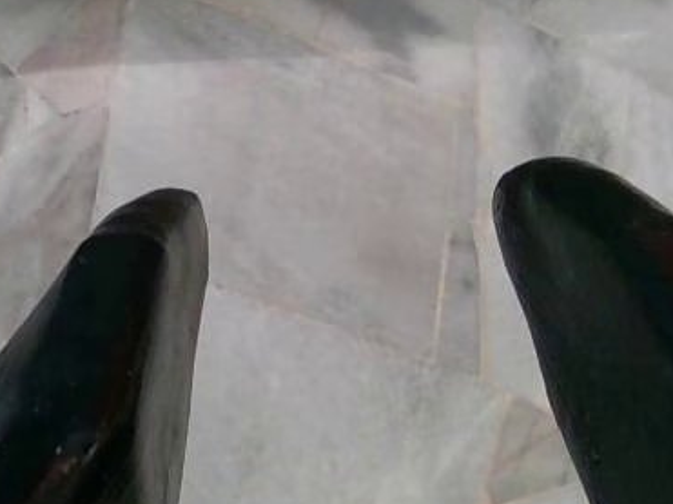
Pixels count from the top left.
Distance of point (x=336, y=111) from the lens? 25.9 in
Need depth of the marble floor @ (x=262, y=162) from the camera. 25.4 in
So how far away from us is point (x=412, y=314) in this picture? 27.0 in
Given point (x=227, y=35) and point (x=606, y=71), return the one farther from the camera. point (x=606, y=71)
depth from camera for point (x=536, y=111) 28.0 in
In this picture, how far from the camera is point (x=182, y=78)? 24.6 in
